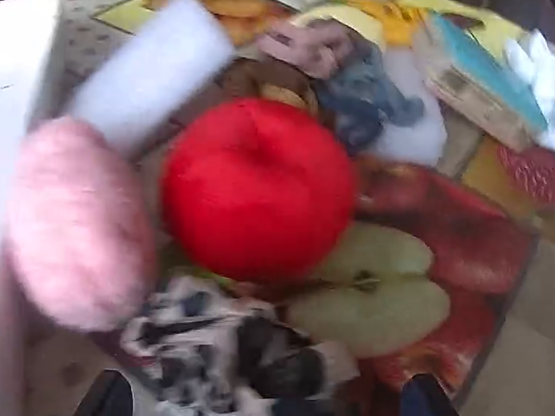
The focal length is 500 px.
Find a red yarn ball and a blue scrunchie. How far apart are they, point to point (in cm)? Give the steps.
Red yarn ball: at (259, 188), depth: about 14.9 cm
Blue scrunchie: at (372, 95), depth: about 19.9 cm
Difference across the image: about 6.8 cm
Depth difference = 19.9 - 14.9 = 5.0 cm
Distance = sqrt(difference across the image^2 + depth difference^2) = sqrt(6.8^2 + 5.0^2) = 8.4 cm
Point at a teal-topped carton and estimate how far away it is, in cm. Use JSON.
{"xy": [484, 91], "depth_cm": 20.7}
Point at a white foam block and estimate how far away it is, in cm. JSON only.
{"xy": [151, 71], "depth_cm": 18.4}
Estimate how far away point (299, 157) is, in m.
0.157
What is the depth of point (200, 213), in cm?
15.2
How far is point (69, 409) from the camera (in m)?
0.150
